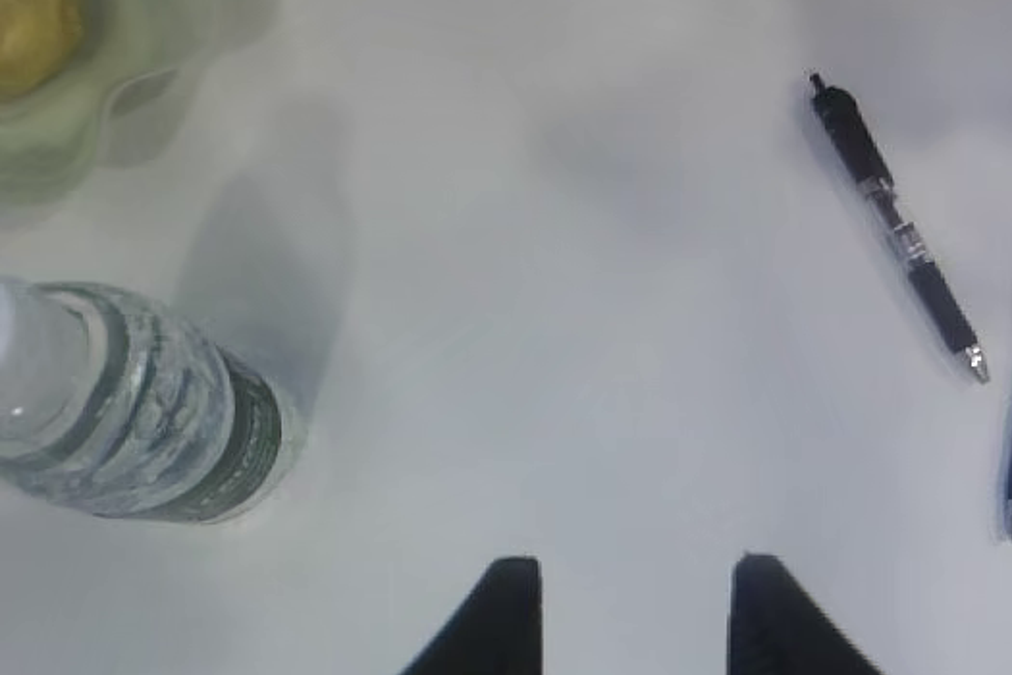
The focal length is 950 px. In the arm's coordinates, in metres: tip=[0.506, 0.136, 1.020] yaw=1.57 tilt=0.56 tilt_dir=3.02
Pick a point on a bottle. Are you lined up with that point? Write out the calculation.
Bottle: pixel (130, 417)
Going straight down, the gripper lands at: (575, 575)
Offset right in the picture ≈ -0.117 m
Offset up in the picture ≈ 0.042 m
Picture right, in the arm's axes = (cos(yaw), sin(yaw)) = (cos(1.57), sin(1.57)) = (0.001, 1.000)
Picture up, in the arm's axes = (-sin(yaw), cos(yaw)) = (-1.000, 0.001)
Move = offset right × picture right + offset up × picture up = -0.117 × (0.001, 1.000) + 0.042 × (-1.000, 0.001) = (-0.042, -0.117) m
Target = tip + move = (0.506, 0.136) + (-0.042, -0.117) = (0.464, 0.019) m
Length of the move = √((-0.042)² + (-0.117)²) = 0.124 m
Lined up (within 0.02 m)? 0.124 ≥ 0.02, so no
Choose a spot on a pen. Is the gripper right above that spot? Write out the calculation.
Pen: pixel (837, 108)
Going straight down, the gripper lands at: (575, 575)
Offset right in the picture ≈ 0.107 m
Offset up in the picture ≈ 0.194 m
Picture right, in the arm's axes = (cos(yaw), sin(yaw)) = (cos(1.57), sin(1.57)) = (0.001, 1.000)
Picture up, in the arm's axes = (-sin(yaw), cos(yaw)) = (-1.000, 0.001)
Move = offset right × picture right + offset up × picture up = 0.107 × (0.001, 1.000) + 0.194 × (-1.000, 0.001) = (-0.194, 0.107) m
Target = tip + move = (0.506, 0.136) + (-0.194, 0.107) = (0.312, 0.243) m
Length of the move = √((-0.194)² + 0.107²) = 0.222 m
Lined up (within 0.02 m)? 0.222 ≥ 0.02, so no
